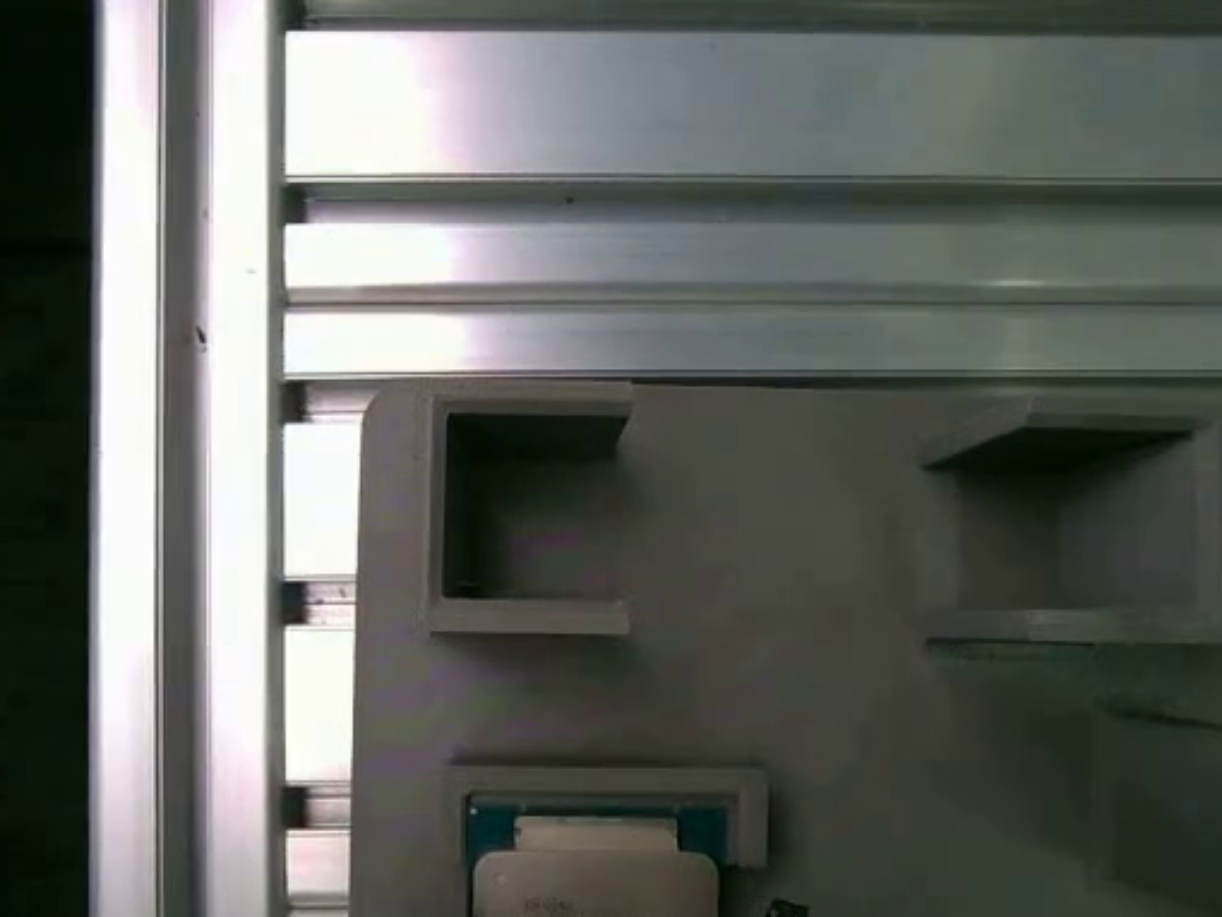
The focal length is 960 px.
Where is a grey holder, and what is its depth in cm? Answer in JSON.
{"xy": [1098, 519], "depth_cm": 17.0}
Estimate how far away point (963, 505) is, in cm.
18.3
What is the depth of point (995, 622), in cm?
15.3
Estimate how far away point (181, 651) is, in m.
0.19
